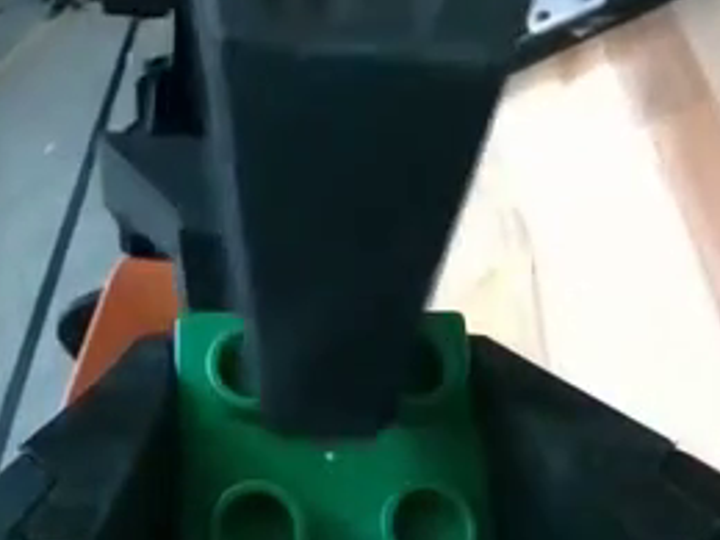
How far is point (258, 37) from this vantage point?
77mm

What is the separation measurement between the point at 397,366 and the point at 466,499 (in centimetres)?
1.9

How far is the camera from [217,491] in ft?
0.28

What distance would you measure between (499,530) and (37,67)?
4579mm

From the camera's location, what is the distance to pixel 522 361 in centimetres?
9.9

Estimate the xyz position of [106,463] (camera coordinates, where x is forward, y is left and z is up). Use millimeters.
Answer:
(71, 21, -16)

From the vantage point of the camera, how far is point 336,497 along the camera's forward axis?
0.09 metres

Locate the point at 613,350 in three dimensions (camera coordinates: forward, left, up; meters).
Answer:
(0.436, -0.114, -0.036)

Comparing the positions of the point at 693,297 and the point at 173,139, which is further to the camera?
the point at 693,297

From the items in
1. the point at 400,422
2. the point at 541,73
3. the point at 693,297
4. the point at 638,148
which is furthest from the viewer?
the point at 541,73

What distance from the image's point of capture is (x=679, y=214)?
466 mm

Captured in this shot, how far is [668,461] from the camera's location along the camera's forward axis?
0.08 metres

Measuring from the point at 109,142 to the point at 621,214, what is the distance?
1.224 feet

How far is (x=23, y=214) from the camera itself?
3.19 meters

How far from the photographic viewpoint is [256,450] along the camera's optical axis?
3.45 inches

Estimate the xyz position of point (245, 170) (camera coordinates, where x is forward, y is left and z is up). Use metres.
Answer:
(0.077, 0.010, 0.009)

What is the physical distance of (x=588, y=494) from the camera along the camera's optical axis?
74mm

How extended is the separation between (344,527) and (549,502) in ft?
0.06

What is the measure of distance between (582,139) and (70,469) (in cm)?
49.8

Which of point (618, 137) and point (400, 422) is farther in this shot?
point (618, 137)

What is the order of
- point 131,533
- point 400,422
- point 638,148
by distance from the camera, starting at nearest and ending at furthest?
1. point 131,533
2. point 400,422
3. point 638,148

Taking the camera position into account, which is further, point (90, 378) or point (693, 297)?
point (90, 378)
